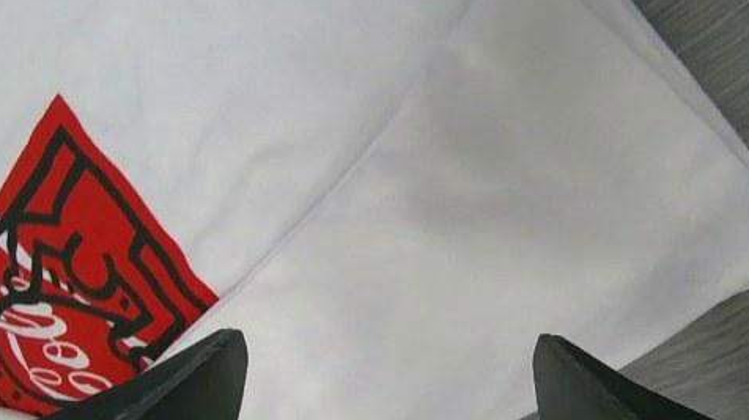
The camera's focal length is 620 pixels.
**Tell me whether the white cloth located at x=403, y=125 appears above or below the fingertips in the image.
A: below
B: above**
B: above

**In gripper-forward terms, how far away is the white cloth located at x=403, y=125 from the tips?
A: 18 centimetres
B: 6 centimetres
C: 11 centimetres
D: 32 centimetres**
C: 11 centimetres

